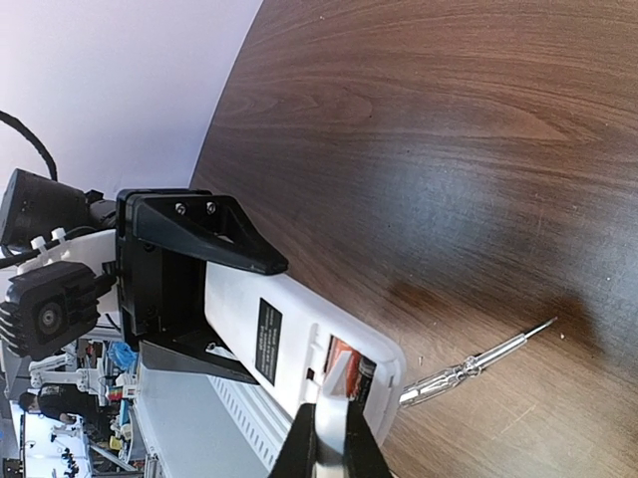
Q: in the picture how much farther away point (131,153) is than point (193,360)
Answer in metres.
A: 0.429 m.
Q: How far is point (373,45) from me, looking through this camera in metres?
A: 0.316 m.
Q: How much distance separates the camera from point (136,259) in metres?
A: 0.165 m.
Q: Determine the distance from point (285,397) to point (131,153). Answer in metres.
A: 0.633 m.
